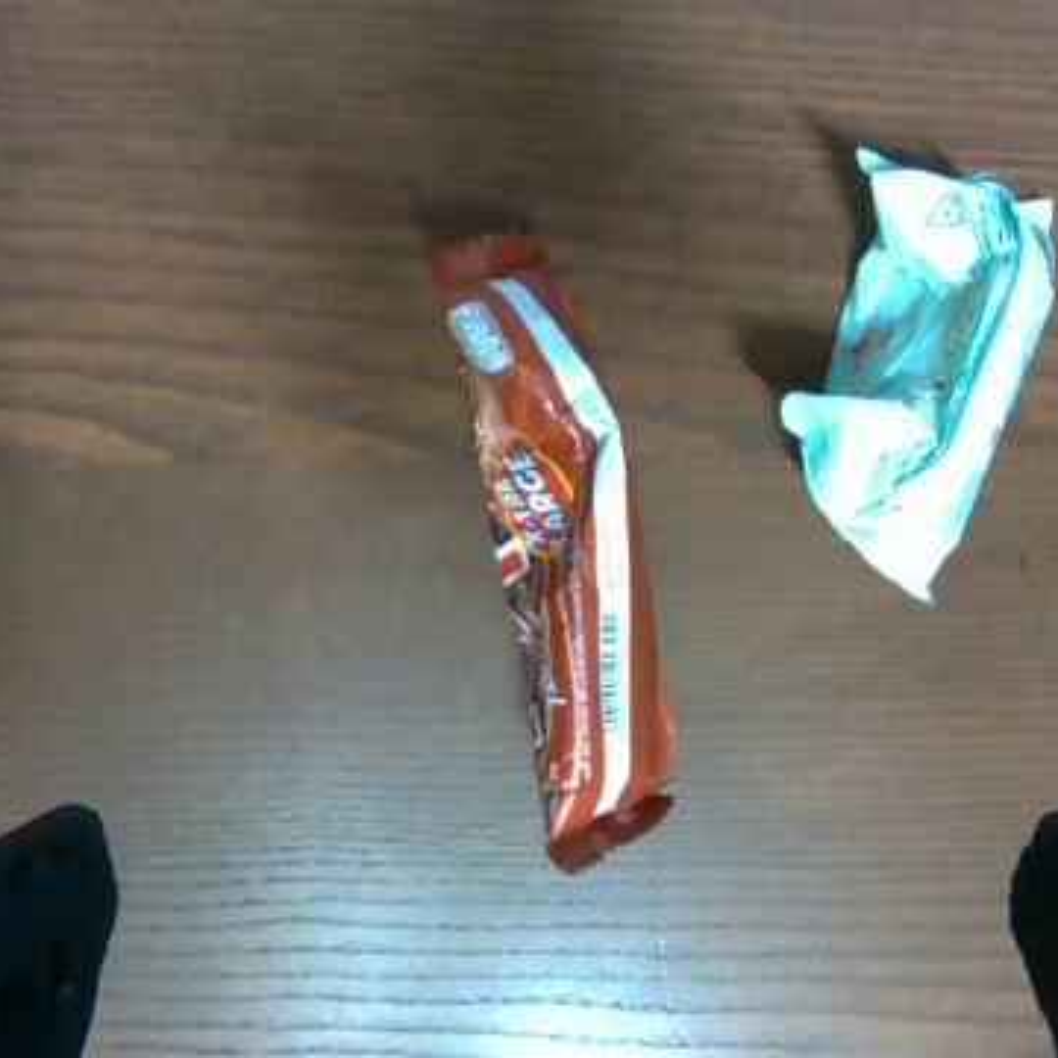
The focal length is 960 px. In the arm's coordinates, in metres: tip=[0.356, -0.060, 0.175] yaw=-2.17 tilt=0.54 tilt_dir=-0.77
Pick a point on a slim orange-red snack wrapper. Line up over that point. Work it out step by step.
Slim orange-red snack wrapper: at (553, 459)
Going straight down, the gripper lands at: (489, 691)
Error right in the picture: about 0.015 m
Error up in the picture: about 0.065 m
Picture right, in the arm's axes = (cos(yaw), sin(yaw)) = (cos(-2.17), sin(-2.17)) = (-0.564, -0.826)
Picture up, in the arm's axes = (-sin(yaw), cos(yaw)) = (0.826, -0.564)
Move = error right * picture right + error up * picture up = 0.015 * (-0.564, -0.826) + 0.065 * (0.826, -0.564) = (0.045, -0.049) m
New position = tip + move = (0.356, -0.060) + (0.045, -0.049) = (0.401, -0.109) m
Length of the move = sqrt(0.045^2 + (-0.049)^2) = 0.067 m
Already lined up (within 0.02 m)? 0.067 >= 0.02, so no
